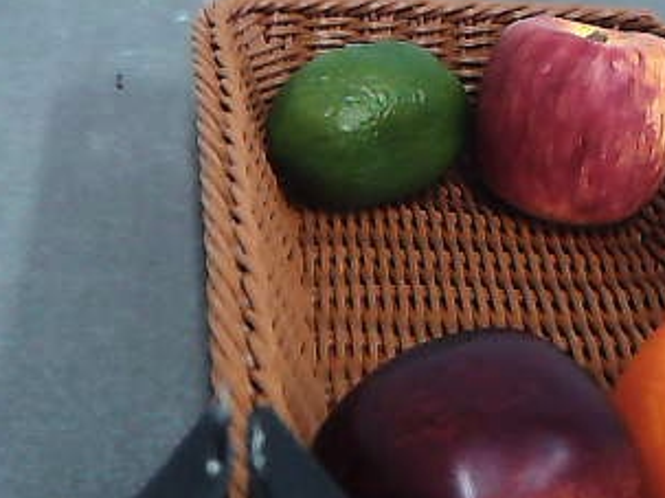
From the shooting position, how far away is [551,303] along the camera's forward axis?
0.339 meters

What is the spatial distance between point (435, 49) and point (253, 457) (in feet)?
1.044

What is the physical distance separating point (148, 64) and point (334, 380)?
0.790ft

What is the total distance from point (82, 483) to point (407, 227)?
15.4 centimetres

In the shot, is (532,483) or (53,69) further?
(53,69)

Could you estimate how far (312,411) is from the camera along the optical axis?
26.7 cm

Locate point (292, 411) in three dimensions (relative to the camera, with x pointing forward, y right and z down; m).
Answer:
(0.227, -0.009, 0.037)

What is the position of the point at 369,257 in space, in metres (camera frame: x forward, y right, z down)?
(0.346, 0.013, 0.003)

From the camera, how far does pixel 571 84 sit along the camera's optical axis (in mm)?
335

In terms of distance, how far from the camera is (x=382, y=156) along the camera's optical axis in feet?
1.117

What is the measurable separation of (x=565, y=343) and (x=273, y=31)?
0.167 meters

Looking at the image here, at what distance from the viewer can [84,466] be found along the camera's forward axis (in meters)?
0.270

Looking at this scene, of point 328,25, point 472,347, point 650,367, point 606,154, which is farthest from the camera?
point 328,25

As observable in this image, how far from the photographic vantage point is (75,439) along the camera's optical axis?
0.908 feet

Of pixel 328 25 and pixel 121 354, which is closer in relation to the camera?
pixel 121 354

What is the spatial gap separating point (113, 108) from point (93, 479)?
21.3cm

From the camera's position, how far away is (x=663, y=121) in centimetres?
34.2

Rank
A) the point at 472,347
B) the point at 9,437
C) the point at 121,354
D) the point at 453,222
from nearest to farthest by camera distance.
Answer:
1. the point at 472,347
2. the point at 9,437
3. the point at 121,354
4. the point at 453,222

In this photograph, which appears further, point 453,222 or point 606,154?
point 453,222

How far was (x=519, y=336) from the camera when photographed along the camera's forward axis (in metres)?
0.230

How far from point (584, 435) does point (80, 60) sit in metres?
0.342

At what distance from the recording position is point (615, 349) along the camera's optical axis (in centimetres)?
32.3

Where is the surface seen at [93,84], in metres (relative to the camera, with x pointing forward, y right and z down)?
(0.452, -0.111, -0.076)
